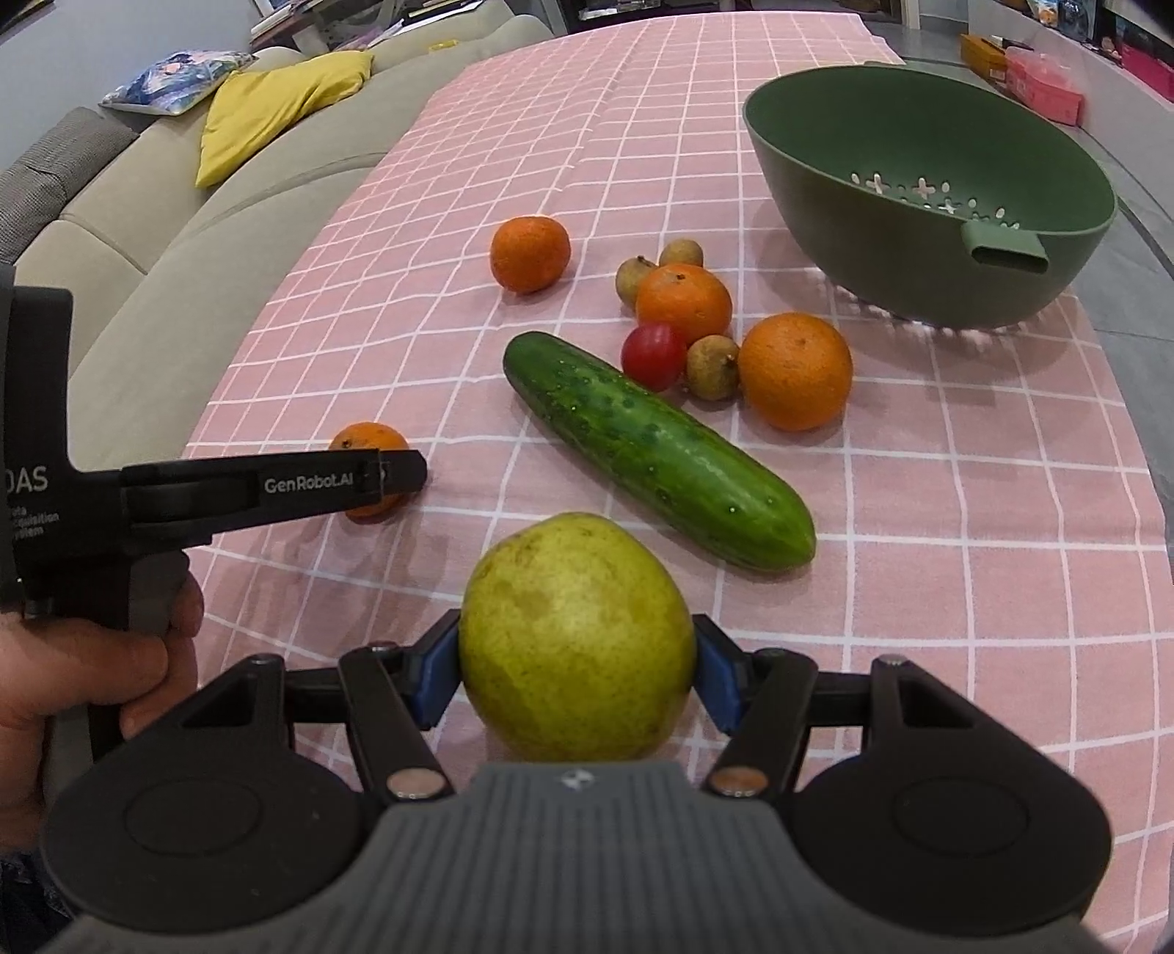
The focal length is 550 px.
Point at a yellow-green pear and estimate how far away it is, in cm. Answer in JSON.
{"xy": [578, 635], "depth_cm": 11.0}
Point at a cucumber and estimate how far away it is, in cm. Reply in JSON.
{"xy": [653, 445], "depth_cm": 18.5}
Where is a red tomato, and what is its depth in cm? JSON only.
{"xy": [653, 354], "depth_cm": 21.6}
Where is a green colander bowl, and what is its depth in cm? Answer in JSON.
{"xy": [932, 191], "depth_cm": 26.5}
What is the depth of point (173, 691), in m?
0.136
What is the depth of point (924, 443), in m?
0.194
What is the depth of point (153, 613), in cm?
13.5
